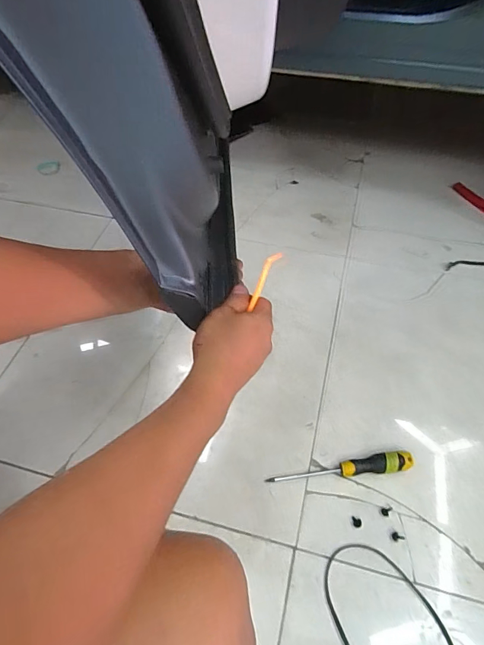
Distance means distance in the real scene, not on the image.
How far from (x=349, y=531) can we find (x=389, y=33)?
2.849ft

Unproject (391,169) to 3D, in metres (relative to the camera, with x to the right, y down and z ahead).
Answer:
(0.430, -0.438, 1.101)

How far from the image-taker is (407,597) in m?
0.555

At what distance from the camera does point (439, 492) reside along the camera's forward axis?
0.618 metres

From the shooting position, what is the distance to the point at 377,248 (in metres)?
0.926

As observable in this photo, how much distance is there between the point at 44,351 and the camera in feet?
2.661

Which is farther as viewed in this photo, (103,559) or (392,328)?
(392,328)

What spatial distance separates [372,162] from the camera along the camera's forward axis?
44.29 inches

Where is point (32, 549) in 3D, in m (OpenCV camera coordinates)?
(-0.111, 0.120, 0.223)

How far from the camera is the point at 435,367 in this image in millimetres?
737

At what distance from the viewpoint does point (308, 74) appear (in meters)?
0.832

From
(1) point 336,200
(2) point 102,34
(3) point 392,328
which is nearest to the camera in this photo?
(2) point 102,34

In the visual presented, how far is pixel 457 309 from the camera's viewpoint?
2.661ft

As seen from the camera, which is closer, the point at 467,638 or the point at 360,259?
the point at 467,638

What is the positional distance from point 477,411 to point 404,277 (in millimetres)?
319

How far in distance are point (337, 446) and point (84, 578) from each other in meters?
0.512

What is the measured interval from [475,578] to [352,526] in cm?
17.7

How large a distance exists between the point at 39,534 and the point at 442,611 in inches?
22.29

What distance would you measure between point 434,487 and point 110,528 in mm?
557

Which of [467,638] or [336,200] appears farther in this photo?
[336,200]

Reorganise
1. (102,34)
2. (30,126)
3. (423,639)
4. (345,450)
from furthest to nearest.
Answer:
(30,126) → (345,450) → (423,639) → (102,34)

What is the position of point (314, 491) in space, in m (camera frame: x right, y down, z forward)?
(0.114, 0.264, 0.633)

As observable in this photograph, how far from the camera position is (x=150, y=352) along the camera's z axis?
2.605 feet
